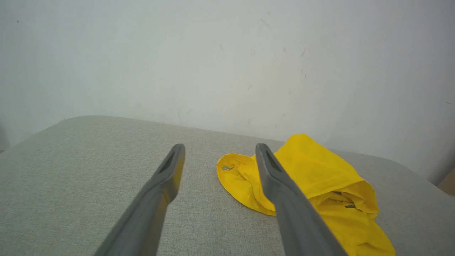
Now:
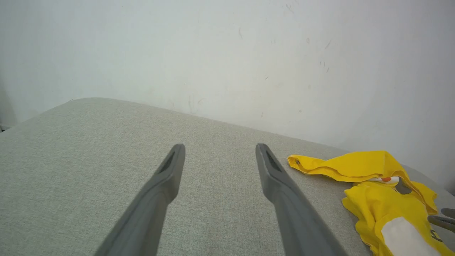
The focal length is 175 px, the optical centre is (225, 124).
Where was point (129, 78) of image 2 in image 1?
[119, 94]
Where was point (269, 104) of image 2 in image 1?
[255, 110]
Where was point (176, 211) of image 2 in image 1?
[167, 214]
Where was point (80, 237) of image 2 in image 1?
[81, 243]
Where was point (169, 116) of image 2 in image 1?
[159, 129]
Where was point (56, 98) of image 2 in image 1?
[47, 118]
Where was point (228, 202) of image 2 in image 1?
[215, 203]
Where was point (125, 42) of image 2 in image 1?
[114, 61]
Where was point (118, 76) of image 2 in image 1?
[108, 93]
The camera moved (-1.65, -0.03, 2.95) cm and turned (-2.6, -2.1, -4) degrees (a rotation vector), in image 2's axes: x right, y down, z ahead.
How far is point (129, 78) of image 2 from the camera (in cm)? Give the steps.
Match in image 1: (119, 94)
Lens distortion: small
Corrected for the turn = (119, 94) rotated by (2.6, 2.1, 4) degrees = (129, 79)
Shift in y = 79 - 78 = 1 px, too small to triangulate
Estimated depth ≈ 57.8 cm
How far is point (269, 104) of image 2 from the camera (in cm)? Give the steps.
Match in image 1: (255, 110)
Lens distortion: small
Corrected for the turn = (255, 110) rotated by (2.6, 2.1, 4) degrees = (263, 104)
Shift in x = 263 - 269 = -6 px, too small to triangulate
Estimated depth ≈ 59.6 cm
